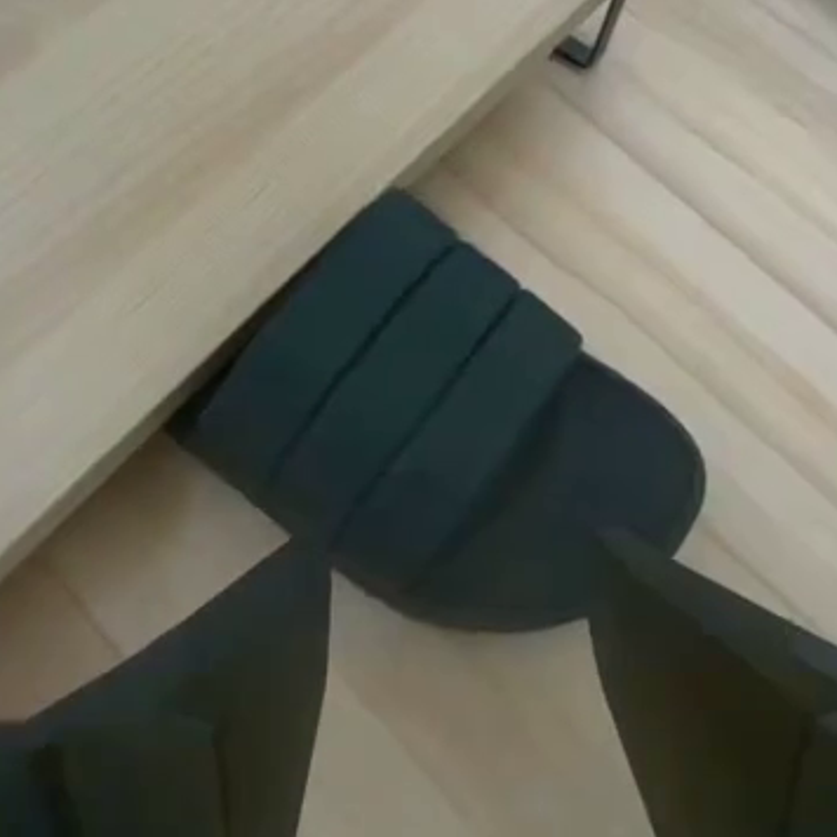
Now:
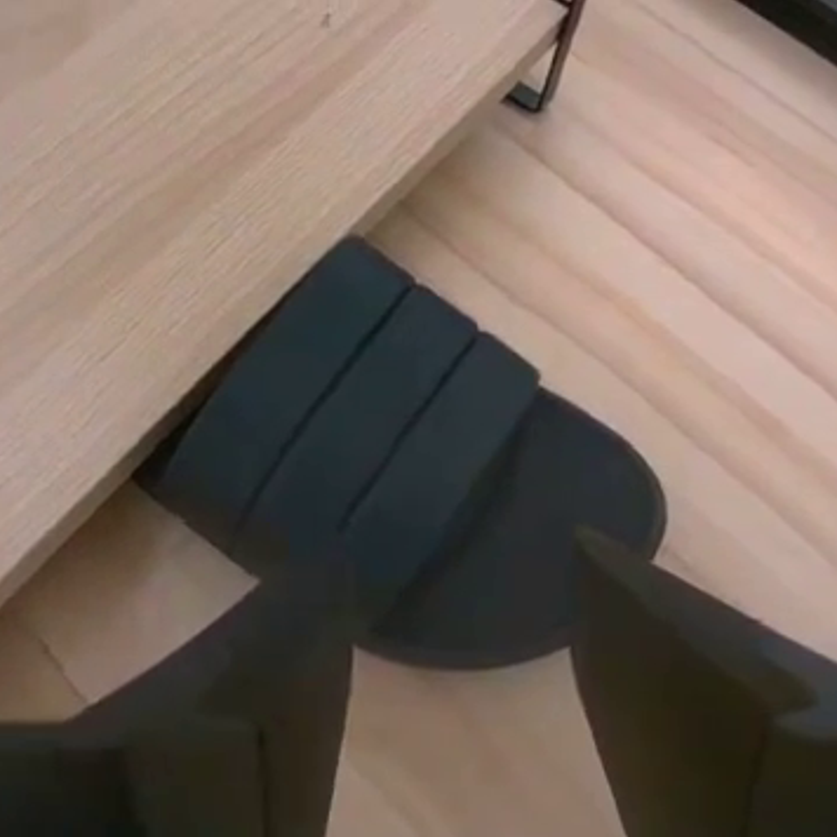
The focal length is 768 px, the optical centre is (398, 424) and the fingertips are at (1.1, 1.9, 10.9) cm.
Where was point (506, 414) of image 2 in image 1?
[544, 378]
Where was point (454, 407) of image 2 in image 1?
[492, 369]
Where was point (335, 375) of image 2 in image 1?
[373, 329]
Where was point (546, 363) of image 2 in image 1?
[587, 327]
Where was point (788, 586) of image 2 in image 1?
[825, 562]
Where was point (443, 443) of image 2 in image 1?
[480, 403]
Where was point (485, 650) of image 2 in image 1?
[513, 610]
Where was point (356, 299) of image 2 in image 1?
[397, 252]
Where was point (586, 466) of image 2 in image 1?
[625, 433]
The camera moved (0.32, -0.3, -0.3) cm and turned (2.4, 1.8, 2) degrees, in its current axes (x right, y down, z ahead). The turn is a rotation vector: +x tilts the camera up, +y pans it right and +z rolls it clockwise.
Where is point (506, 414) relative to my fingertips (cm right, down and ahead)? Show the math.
Same point in image 1: (544, 378)
Lens distortion: small, but there's too little parallax to triangulate reliably
Estimated depth ≈ 21.7 cm
Right of the camera = (x − centre x) × depth ÷ focal length = (506 − 398) × 21.7 ÷ 768 = 3.1 cm
Down from the camera = (y − centre y) × depth ÷ focal length = (414 − 424) × 21.7 ÷ 768 = -0.3 cm
From the fingertips = (right, down, depth) − fingertips = (3.1, -0.3, 21.7) − (1.1, 1.9, 10.9) = (2.0, -2.2, 10.8) cm
Between the fingers? no
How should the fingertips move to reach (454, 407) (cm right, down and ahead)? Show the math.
Same point in image 1: (492, 369)
Lens distortion: small
With the camera's turn undone = (492, 369) rotated by (-2.4, -1.8, -2) degrees = (466, 399)
Parallax in x = 466 − 454 = 12 px
Pixels from centre = 466 − 398 = 68 px
Depth = (focal length × move right − pixels from centre × move ahead) ÷ parallax = (768 × 0.32 − 68 × (-0.3)) ÷ 12 = (245.76 − (-20.4)) ÷ 12 = 266.16 ÷ 12 = 22.2 cm
Right of the camera = (x − centre x) × depth ÷ focal length = (454 − 398) × 22.2 ÷ 768 = 1.6 cm
Down from the camera = (y − centre y) × depth ÷ focal length = (407 − 424) × 22.2 ÷ 768 = -0.5 cm
From the fingertips = (right, down, depth) − fingertips = (1.6, -0.5, 22.2) − (1.1, 1.9, 10.9) = (0.5, -2.4, 11.3) cm
Between the fingers? no
